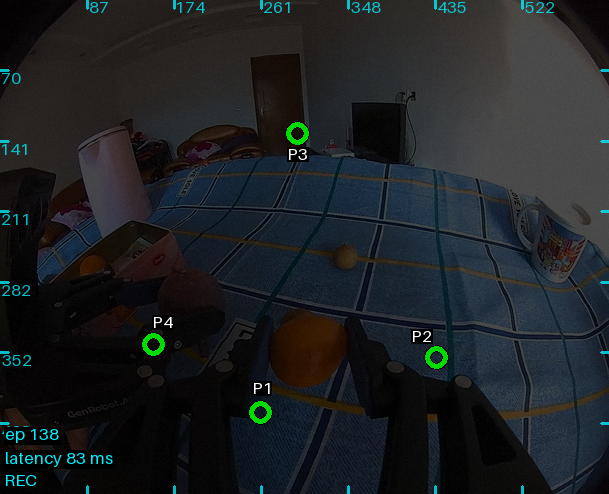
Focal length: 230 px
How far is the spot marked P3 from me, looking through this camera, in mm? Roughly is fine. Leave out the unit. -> 3912
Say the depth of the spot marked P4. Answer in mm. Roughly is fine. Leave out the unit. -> 85
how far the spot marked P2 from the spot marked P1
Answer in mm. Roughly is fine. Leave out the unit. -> 128
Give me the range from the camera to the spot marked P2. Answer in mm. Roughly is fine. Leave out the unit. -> 141
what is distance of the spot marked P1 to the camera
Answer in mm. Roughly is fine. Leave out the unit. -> 125
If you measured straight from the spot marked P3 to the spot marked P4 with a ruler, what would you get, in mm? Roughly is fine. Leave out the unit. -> 4534
